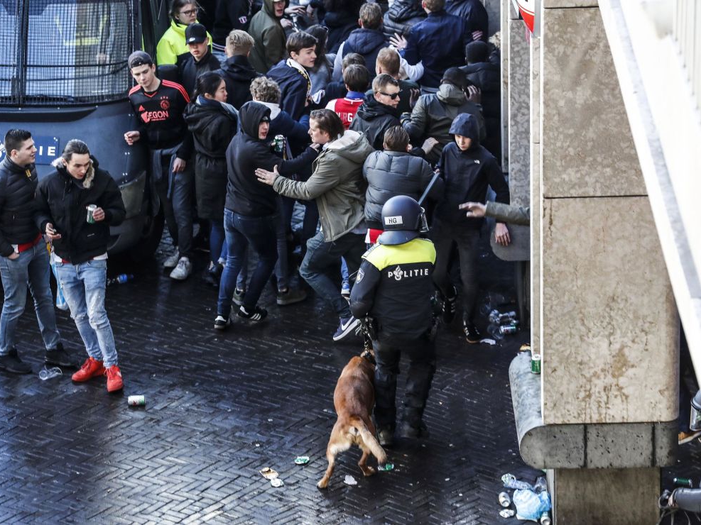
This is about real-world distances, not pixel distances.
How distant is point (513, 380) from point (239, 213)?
5018mm

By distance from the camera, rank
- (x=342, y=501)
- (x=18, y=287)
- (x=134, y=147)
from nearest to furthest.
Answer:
1. (x=342, y=501)
2. (x=18, y=287)
3. (x=134, y=147)

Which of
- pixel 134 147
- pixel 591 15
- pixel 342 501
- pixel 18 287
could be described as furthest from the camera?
pixel 134 147

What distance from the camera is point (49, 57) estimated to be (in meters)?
22.0

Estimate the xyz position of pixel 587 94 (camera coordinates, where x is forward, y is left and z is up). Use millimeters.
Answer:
(12237, -1214, 862)

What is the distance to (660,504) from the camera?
1406cm

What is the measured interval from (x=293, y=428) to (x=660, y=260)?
4629 mm

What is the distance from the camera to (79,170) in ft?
55.7

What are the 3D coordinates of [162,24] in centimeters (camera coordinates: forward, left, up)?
(2632, 208, 263)

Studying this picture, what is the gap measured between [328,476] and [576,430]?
2.14 m

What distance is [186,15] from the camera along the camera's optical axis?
25.1m

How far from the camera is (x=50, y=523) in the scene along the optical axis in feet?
46.8

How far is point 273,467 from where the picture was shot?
15.5 m

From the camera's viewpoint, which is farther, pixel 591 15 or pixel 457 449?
pixel 457 449

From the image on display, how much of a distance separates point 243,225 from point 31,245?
2.13 meters

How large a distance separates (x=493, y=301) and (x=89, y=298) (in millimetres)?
4763

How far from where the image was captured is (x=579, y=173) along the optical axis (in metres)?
12.4

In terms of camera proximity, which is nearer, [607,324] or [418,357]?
[607,324]

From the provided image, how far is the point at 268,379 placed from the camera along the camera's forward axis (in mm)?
18217

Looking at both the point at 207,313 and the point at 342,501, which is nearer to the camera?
the point at 342,501

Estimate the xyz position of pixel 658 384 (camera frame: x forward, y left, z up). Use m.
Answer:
(13.07, -1.69, -0.67)

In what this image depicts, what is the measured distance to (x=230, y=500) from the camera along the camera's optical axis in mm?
14725

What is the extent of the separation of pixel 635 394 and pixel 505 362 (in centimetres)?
563
